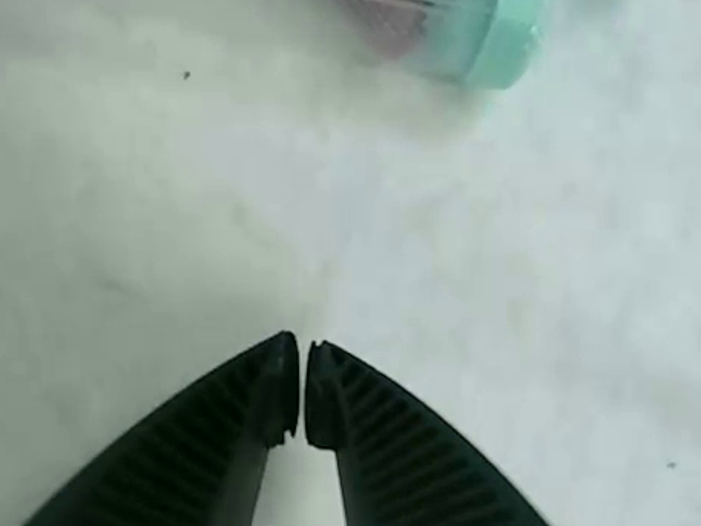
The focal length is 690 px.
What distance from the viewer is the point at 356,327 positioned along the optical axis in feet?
0.554

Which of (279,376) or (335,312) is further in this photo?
(335,312)

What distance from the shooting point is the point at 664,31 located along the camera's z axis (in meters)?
0.200

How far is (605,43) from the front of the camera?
19.7cm

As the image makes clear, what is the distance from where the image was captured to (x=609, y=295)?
0.184 meters

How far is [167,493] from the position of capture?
0.309 feet

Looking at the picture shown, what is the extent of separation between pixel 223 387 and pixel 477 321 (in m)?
0.079

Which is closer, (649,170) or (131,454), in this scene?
(131,454)

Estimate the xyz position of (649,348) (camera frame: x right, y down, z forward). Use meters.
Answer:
(0.078, 0.023, 0.182)

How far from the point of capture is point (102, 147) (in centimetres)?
16.4

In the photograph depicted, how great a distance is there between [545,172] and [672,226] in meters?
0.038

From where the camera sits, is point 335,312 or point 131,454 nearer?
point 131,454

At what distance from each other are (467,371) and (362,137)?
6.6 cm

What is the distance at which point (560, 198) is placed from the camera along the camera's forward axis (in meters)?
0.187

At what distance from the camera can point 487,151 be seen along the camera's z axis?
0.186 meters

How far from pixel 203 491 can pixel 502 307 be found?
0.342ft

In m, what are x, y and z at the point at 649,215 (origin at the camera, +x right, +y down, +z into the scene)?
(0.081, -0.013, 0.190)

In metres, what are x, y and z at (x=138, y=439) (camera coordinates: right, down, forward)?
(-0.032, 0.027, 0.104)

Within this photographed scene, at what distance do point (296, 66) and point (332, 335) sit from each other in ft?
0.231

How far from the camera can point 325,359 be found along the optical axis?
13.0 cm
